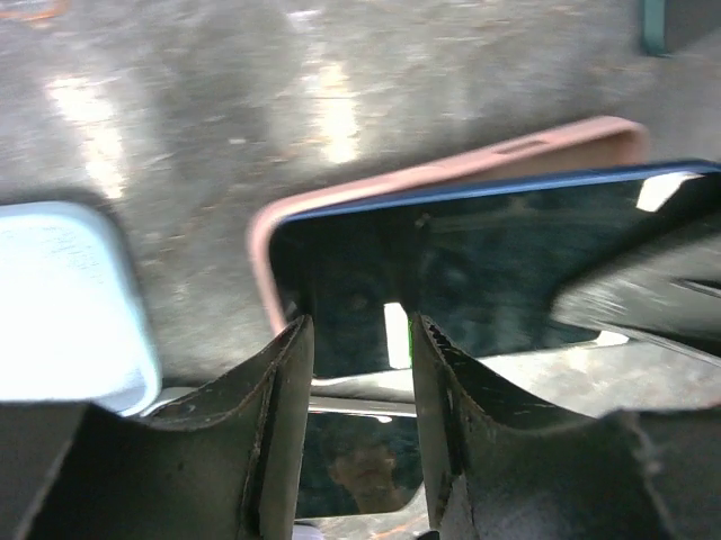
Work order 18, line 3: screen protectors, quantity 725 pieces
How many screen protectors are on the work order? The work order lists 725 screen protectors.
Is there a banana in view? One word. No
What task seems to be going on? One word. Casing
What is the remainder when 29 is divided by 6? The remainder is 5
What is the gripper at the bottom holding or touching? Nothing clearly gripped; it's over a dark-screened device
Between the point at (544, 262) and the light blue case located at (56, 305), what's the distance? Measure in cm. Use a full sentence. The vector from the point at (544, 262) to the light blue case located at (56, 305) has a length of 15.5 cm.
